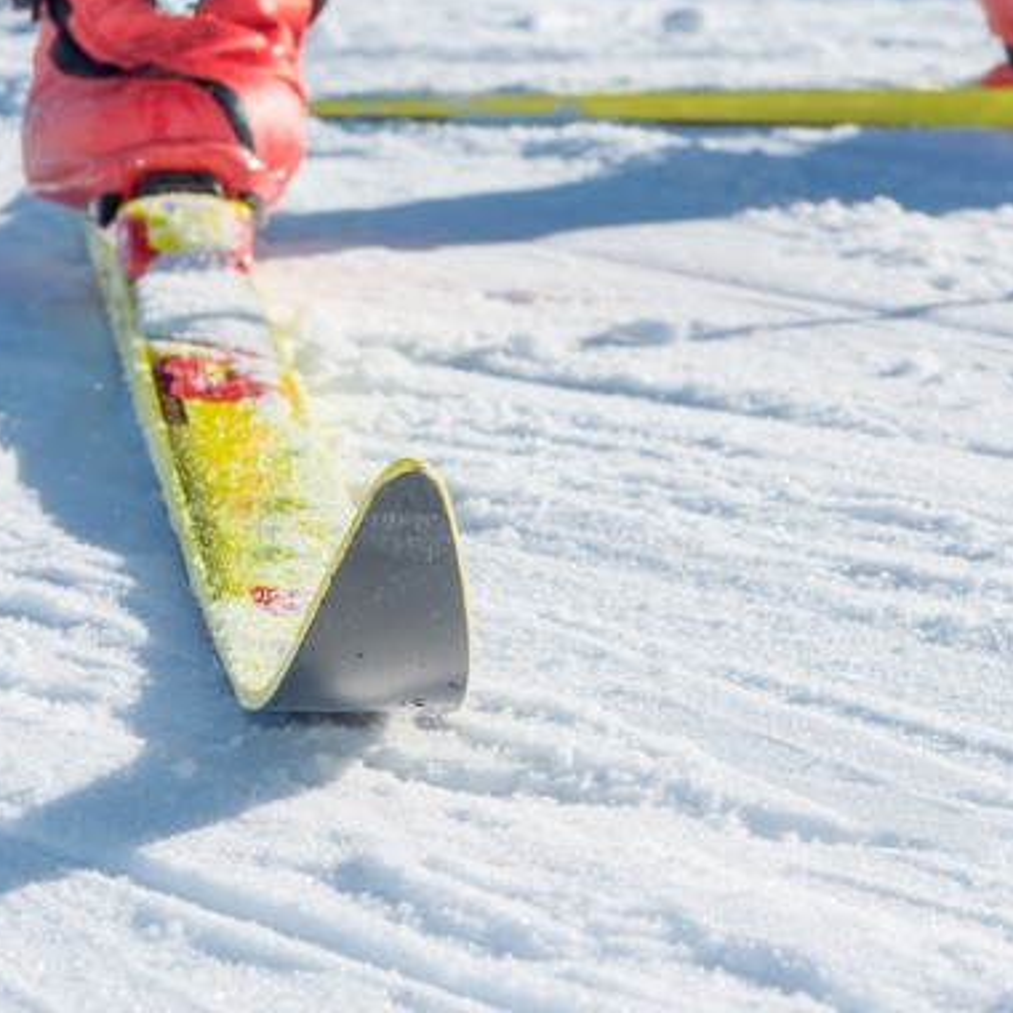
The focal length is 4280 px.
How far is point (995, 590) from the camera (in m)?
1.508
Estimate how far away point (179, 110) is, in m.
1.836
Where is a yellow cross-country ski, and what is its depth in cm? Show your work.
Location: (275, 483)
Edges: (123, 206), (401, 707)
Span in pixels = sqrt((401 - 123)^2 + (707 - 206)^2) = 573 px
Real span: about 20.4 cm
Distance = focal length * real span / span in pixels = 4280 * 20.4 / 573 = 152.4 cm
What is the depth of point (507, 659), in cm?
145.4
